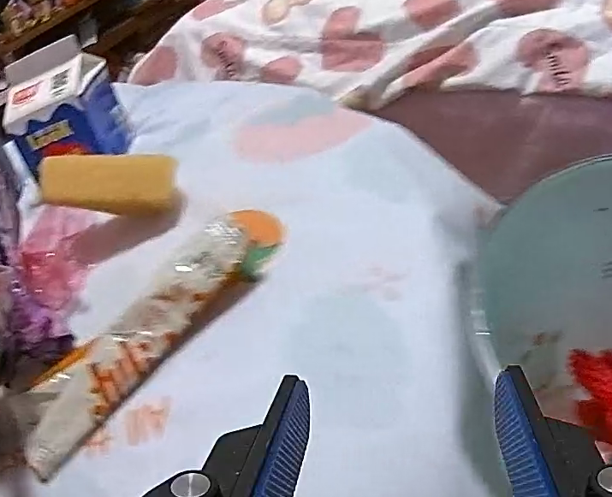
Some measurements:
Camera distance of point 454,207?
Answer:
278mm
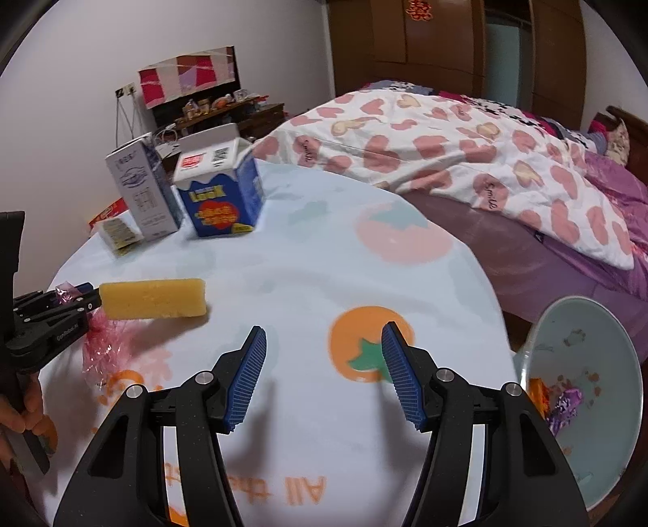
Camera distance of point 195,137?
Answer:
215mm
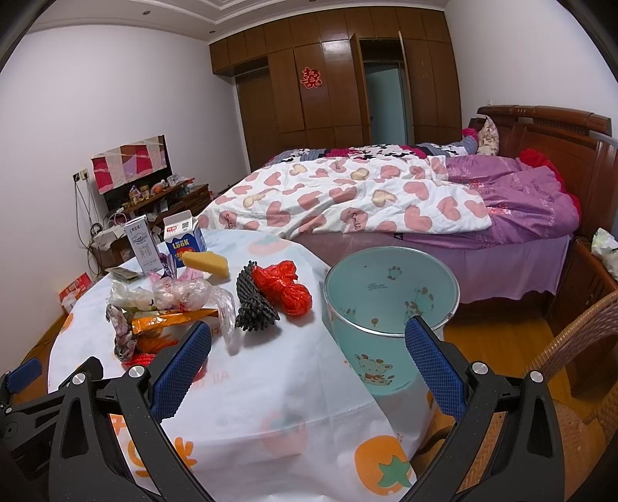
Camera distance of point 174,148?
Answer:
2446mm
